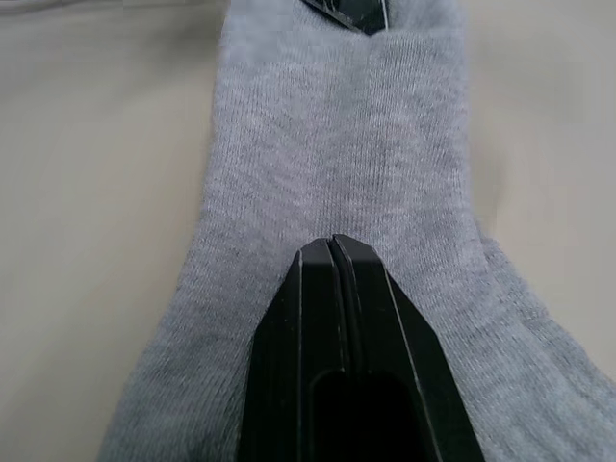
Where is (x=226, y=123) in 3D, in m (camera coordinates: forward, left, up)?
(0.108, 0.023, 0.030)

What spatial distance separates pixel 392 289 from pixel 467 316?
0.095 ft

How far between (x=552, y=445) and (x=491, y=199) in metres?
0.060

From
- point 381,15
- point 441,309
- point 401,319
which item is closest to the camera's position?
point 401,319

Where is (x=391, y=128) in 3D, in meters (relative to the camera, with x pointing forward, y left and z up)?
(0.108, -0.024, 0.028)

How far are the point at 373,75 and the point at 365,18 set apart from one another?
28 mm

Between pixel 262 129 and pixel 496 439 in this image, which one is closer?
pixel 496 439

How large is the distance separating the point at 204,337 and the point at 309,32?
104mm

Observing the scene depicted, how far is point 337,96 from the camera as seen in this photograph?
0.114m

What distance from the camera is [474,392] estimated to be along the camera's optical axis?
0.076 m

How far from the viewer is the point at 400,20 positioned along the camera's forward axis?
0.405 ft

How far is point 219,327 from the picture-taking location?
0.254ft

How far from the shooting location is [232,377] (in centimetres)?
7.1

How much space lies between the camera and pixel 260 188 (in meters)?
0.102

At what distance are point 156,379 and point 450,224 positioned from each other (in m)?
0.079

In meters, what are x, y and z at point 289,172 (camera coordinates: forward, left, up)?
(0.108, 0.005, 0.016)

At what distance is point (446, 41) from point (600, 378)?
10.2cm

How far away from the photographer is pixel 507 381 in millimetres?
78

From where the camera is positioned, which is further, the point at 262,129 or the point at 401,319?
the point at 262,129

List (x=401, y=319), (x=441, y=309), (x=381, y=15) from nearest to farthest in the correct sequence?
(x=401, y=319) → (x=441, y=309) → (x=381, y=15)

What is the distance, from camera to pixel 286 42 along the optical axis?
12.4 centimetres

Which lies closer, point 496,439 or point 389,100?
point 496,439

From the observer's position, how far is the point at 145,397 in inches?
2.75
